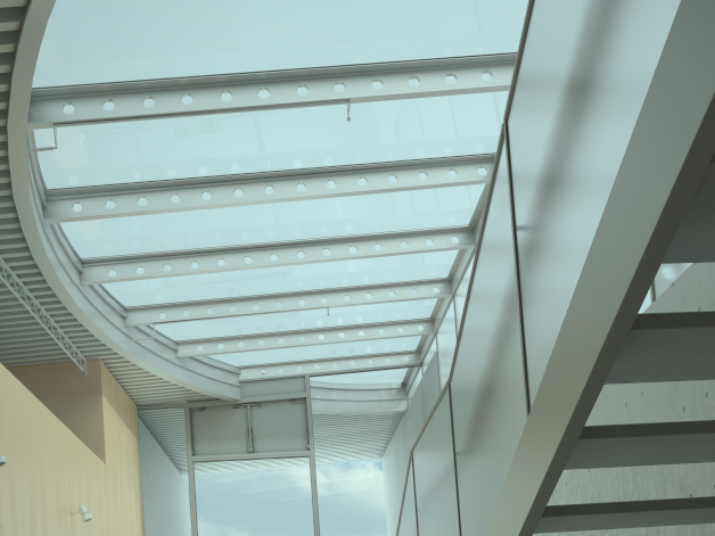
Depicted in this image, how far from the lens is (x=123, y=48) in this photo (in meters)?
7.98

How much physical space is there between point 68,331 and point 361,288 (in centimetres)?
376

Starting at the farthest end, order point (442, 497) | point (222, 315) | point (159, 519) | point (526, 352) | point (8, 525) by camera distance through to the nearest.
point (159, 519), point (222, 315), point (8, 525), point (442, 497), point (526, 352)

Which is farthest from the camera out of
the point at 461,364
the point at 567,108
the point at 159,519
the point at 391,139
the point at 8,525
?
the point at 159,519

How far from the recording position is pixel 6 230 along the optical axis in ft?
30.9

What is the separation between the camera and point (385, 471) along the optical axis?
52.5ft

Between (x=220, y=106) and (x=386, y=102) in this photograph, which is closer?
(x=220, y=106)

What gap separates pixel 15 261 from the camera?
395 inches

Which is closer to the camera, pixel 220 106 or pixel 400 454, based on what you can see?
pixel 220 106

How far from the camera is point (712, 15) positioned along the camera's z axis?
1.80m

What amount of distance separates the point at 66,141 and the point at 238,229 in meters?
2.53

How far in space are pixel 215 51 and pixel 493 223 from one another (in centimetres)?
501

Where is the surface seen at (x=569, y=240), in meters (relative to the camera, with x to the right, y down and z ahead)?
(0.55, -0.07, 2.65)

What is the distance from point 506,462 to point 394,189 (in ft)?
23.0

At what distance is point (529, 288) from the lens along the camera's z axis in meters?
3.06

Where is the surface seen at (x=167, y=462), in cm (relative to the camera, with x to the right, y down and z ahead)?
(-312, 307, 1585)

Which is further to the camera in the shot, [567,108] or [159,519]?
[159,519]

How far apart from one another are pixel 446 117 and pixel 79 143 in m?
3.20

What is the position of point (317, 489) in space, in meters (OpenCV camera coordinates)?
(-0.69, 3.52, 15.80)

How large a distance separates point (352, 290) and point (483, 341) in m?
9.72

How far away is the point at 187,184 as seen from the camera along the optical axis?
10089mm

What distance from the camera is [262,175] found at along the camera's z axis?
33.2 ft

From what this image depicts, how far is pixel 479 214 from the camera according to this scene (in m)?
11.6
